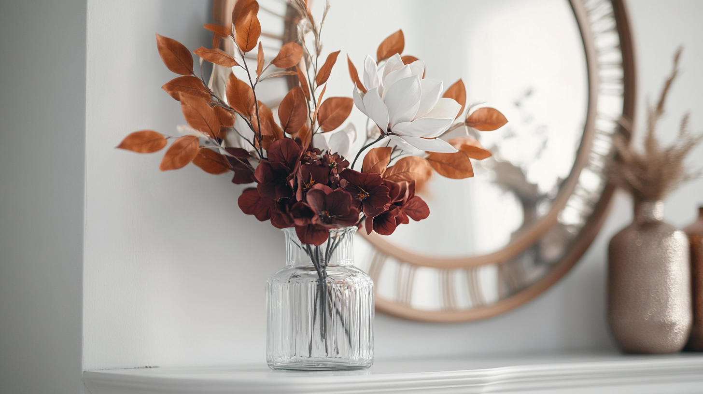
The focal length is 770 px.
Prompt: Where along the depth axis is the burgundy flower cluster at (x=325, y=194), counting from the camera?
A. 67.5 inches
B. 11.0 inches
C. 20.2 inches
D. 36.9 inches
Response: D. 36.9 inches

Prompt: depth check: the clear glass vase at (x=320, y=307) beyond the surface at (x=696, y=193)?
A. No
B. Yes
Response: A. No

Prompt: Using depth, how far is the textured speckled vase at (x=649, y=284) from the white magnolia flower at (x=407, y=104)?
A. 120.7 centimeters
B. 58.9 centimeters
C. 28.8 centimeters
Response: B. 58.9 centimeters

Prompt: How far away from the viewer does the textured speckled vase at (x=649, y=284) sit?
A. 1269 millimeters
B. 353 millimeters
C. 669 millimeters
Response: A. 1269 millimeters

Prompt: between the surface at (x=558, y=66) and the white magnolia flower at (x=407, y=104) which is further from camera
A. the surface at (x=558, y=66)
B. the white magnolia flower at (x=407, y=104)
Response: A. the surface at (x=558, y=66)

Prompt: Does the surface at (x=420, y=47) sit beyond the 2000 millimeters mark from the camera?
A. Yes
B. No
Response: B. No

